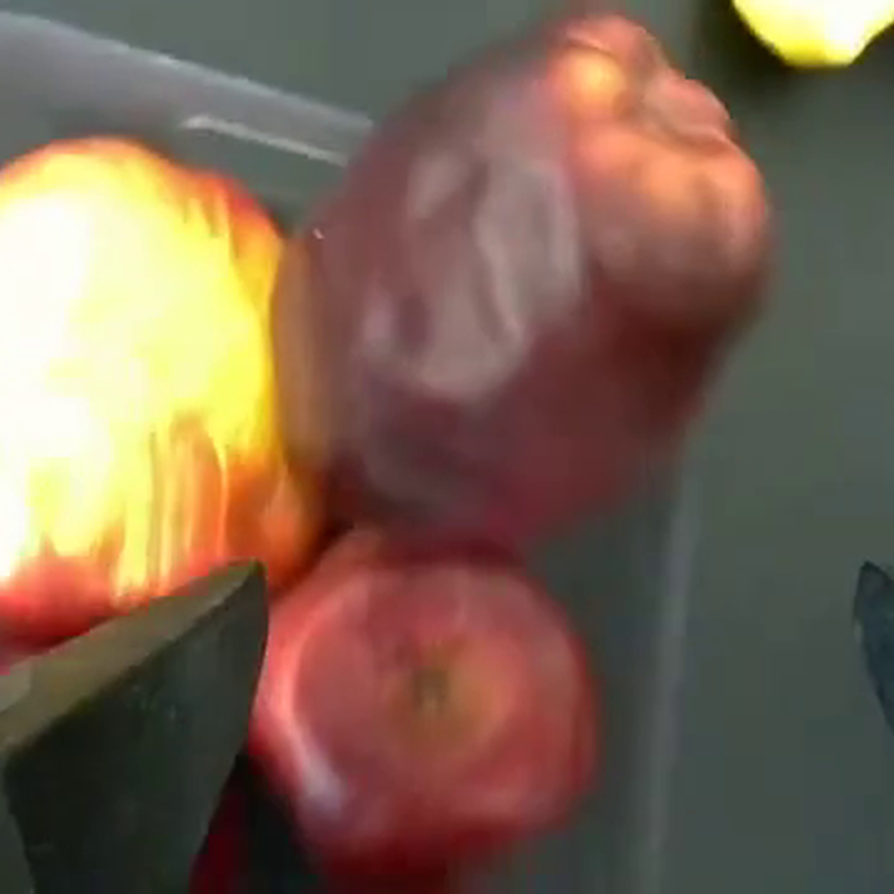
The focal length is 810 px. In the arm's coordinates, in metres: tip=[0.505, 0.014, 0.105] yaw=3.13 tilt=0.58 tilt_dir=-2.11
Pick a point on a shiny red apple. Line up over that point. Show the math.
Shiny red apple: pixel (423, 728)
Spot straight below the gripper: (508, 591)
Offset right in the picture ≈ -0.015 m
Offset up in the picture ≈ -0.020 m
Picture right, in the arm's axes = (cos(yaw), sin(yaw)) = (cos(3.13), sin(3.13)) = (-1.000, 0.012)
Picture up, in the arm's axes = (-sin(yaw), cos(yaw)) = (-0.012, -1.000)
Move = offset right × picture right + offset up × picture up = -0.015 × (-1.000, 0.012) + (-0.020) × (-0.012, -1.000) = (0.015, 0.020) m
Goal = tip + move = (0.505, 0.014) + (0.015, 0.020) = (0.520, 0.034) m
Length of the move = √(0.015² + 0.020²) = 0.025 m
Lined up before moving (within 0.02 m)? 0.025 ≥ 0.02, so no
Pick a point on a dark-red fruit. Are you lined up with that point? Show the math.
Dark-red fruit: pixel (522, 271)
Spot straight below the gripper: (508, 591)
Offset right in the picture ≈ -0.015 m
Offset up in the picture ≈ 0.035 m
Picture right, in the arm's axes = (cos(yaw), sin(yaw)) = (cos(3.13), sin(3.13)) = (-1.000, 0.012)
Picture up, in the arm's axes = (-sin(yaw), cos(yaw)) = (-0.012, -1.000)
Move = offset right × picture right + offset up × picture up = -0.015 × (-1.000, 0.012) + 0.035 × (-0.012, -1.000) = (0.015, -0.035) m
Goal = tip + move = (0.505, 0.014) + (0.015, -0.035) = (0.520, -0.021) m
Length of the move = √(0.015² + (-0.035)²) = 0.038 m
Lined up (within 0.02 m)? 0.038 ≥ 0.02, so no
